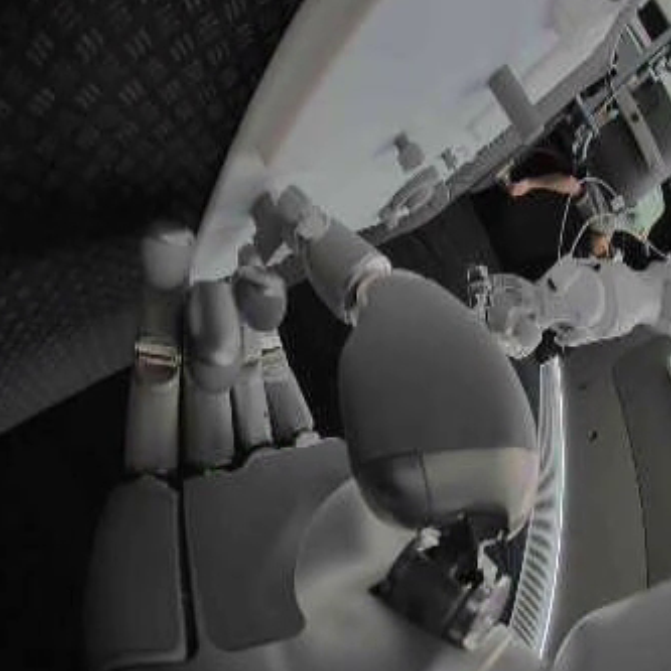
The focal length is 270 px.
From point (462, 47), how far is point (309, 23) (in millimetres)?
64

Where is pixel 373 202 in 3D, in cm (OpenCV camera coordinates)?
(3.9, -10.4, 25.0)

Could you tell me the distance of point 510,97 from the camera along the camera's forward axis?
10.5 cm

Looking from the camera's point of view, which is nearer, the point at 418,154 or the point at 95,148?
the point at 95,148

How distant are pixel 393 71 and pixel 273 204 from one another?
0.07 metres

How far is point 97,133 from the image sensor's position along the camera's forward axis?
0.05 meters

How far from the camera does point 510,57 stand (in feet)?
0.32

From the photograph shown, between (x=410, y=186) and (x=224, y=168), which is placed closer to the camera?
(x=224, y=168)

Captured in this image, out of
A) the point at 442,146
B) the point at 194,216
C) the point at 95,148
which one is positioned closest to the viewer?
the point at 95,148

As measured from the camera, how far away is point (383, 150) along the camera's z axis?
0.403ft

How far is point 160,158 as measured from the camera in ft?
0.23

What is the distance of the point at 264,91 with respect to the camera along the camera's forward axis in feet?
0.22

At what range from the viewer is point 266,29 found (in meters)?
0.05

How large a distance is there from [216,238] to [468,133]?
25.2 centimetres

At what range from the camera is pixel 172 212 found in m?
0.10

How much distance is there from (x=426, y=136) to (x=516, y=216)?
10.126 feet

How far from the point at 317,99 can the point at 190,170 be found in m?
0.05

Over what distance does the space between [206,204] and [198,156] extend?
2.9 centimetres

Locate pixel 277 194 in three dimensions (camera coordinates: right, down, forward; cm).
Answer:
(-2.8, -5.3, 11.9)

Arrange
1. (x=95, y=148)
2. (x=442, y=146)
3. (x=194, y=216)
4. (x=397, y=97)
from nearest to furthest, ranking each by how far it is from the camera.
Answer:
(x=95, y=148), (x=397, y=97), (x=194, y=216), (x=442, y=146)

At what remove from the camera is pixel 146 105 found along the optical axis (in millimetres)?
51

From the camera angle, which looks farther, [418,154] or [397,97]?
[418,154]

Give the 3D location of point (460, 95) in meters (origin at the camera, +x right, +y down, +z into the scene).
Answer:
(0.068, -0.098, 0.110)
